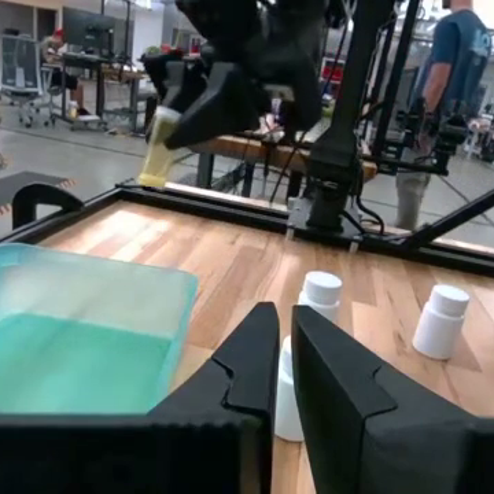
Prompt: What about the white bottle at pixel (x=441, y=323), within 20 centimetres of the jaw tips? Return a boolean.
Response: false

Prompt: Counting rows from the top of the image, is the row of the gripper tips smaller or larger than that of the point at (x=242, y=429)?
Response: smaller

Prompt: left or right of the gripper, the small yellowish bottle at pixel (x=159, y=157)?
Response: left

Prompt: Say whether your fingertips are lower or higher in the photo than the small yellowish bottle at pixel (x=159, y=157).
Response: lower

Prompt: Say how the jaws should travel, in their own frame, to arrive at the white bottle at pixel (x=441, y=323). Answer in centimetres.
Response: right by 18.7 centimetres / down by 16.9 centimetres / forward by 30.7 centimetres

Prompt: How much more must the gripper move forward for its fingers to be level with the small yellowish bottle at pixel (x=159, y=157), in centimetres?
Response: 26.3 centimetres

